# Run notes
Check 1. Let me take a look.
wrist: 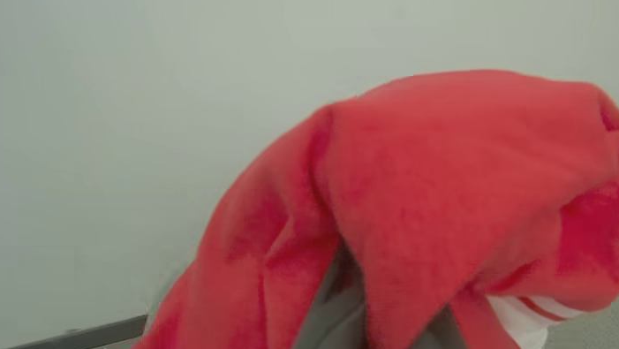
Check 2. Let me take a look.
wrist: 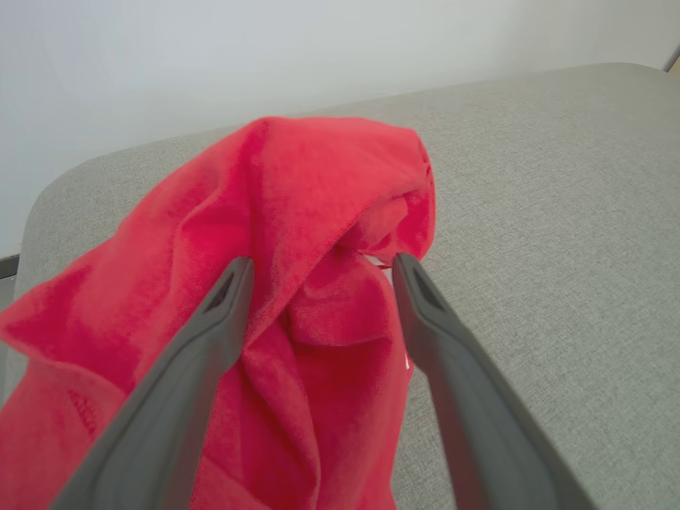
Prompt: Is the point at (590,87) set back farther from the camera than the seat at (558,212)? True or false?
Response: true

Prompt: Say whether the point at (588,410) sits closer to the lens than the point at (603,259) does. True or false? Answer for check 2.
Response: true

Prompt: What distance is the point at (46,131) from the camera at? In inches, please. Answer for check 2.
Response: about 20.5 inches

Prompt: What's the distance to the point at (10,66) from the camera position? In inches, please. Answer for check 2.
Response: about 17.5 inches

